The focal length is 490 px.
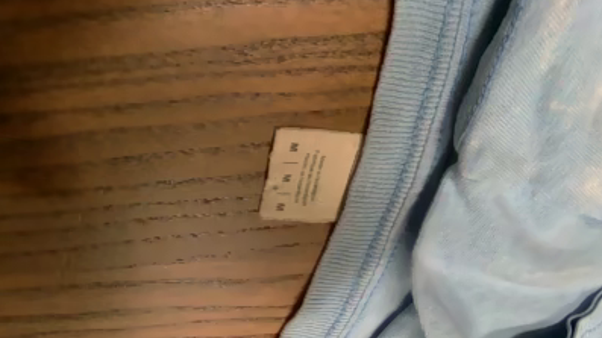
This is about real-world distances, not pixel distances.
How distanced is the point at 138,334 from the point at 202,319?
0.060 ft

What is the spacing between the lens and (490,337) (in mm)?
165

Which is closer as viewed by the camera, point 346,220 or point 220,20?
point 220,20

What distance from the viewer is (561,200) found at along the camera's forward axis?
0.459ft

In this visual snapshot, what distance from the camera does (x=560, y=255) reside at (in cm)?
15.0

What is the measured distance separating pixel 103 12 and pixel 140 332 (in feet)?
0.29

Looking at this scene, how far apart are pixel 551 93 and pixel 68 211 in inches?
4.93

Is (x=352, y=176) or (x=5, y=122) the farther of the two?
(x=352, y=176)

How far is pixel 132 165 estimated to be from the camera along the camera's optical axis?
11.9 centimetres

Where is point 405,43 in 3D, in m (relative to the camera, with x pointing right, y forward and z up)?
(0.026, 0.122, 0.030)

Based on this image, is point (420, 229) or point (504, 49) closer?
point (504, 49)

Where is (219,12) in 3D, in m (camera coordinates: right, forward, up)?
(-0.017, 0.109, 0.033)

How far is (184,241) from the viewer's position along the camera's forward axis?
132mm

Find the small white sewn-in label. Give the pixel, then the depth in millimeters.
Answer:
(310, 175), 132 millimeters

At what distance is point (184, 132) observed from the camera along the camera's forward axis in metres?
0.12

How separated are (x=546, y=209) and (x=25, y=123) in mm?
136

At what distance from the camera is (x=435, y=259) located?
0.14 metres

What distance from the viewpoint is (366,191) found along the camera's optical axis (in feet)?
0.46
